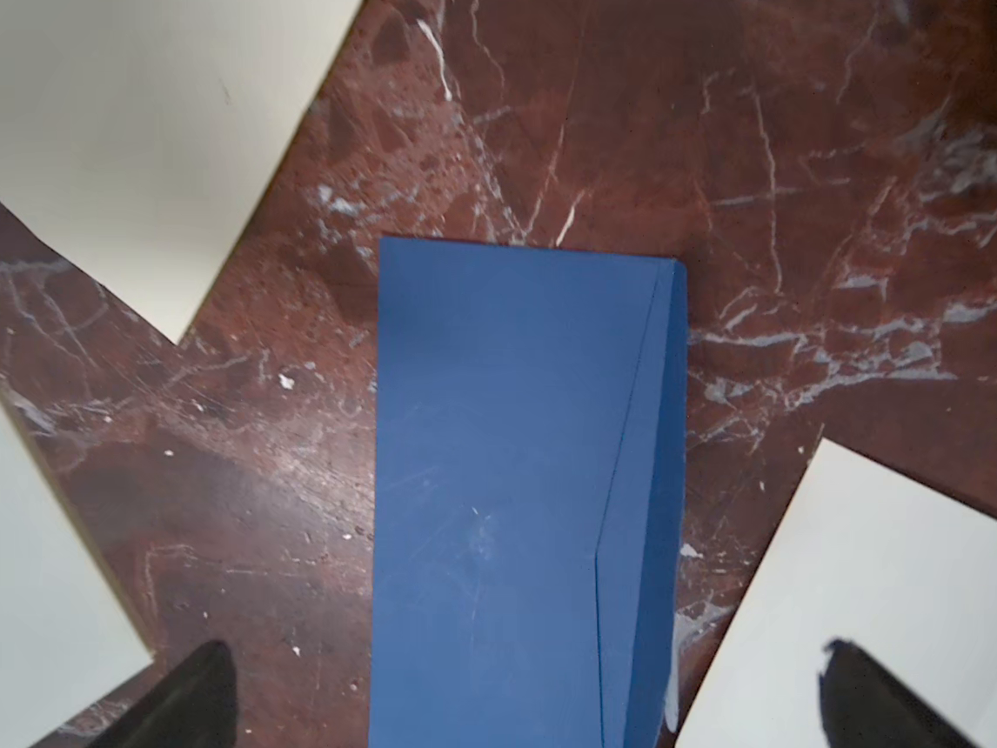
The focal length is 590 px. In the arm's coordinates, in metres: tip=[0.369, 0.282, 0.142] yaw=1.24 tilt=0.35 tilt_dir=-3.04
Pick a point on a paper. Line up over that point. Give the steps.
Paper: at (529, 370)
Going straight down, the gripper lands at: (581, 422)
Offset right in the picture ≈ -0.020 m
Offset up in the picture ≈ 0.018 m
Picture right, in the arm's axes = (cos(yaw), sin(yaw)) = (cos(1.24), sin(1.24)) = (0.325, 0.946)
Picture up, in the arm's axes = (-sin(yaw), cos(yaw)) = (-0.946, 0.325)
Move = offset right * picture right + offset up * picture up = -0.020 * (0.325, 0.946) + 0.018 * (-0.946, 0.325) = (-0.024, -0.013) m
New position = tip + move = (0.369, 0.282) + (-0.024, -0.013) = (0.345, 0.269) m
Distance to move = sqrt((-0.024)^2 + (-0.013)^2) = 0.027 m
Lined up before moving (within 0.02 m)? 0.027 >= 0.02, so no
